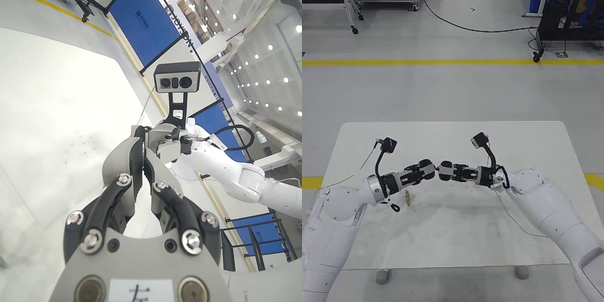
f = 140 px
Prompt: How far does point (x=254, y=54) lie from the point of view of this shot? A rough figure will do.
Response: 552 centimetres

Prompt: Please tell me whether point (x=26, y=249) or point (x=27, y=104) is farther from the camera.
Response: point (x=27, y=104)

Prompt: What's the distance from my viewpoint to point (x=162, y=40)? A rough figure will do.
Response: 252 centimetres

